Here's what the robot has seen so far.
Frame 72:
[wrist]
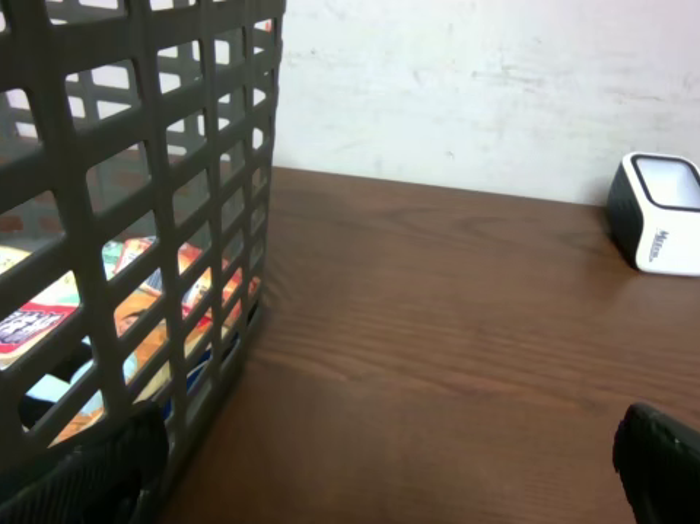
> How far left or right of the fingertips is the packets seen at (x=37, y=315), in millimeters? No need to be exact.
Left: 185 mm
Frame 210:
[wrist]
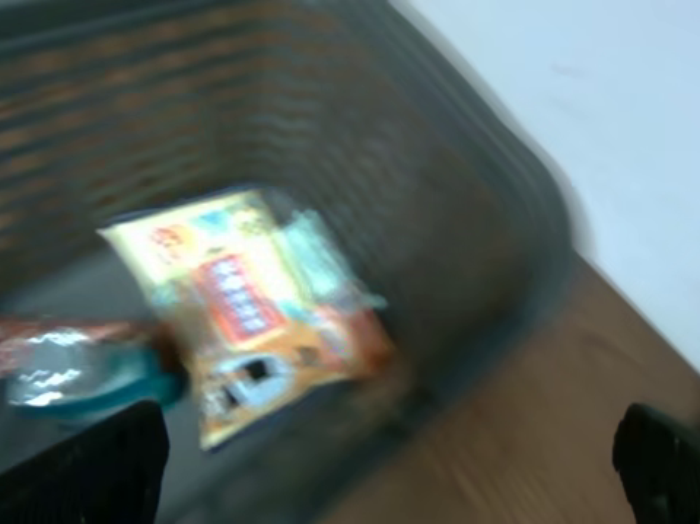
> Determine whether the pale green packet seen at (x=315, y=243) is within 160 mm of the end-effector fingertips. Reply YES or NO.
NO
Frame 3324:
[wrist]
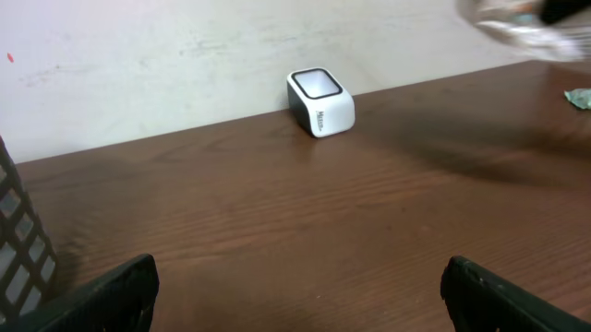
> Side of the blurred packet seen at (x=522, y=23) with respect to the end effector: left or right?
Right
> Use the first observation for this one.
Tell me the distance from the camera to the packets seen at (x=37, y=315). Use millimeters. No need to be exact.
248 mm
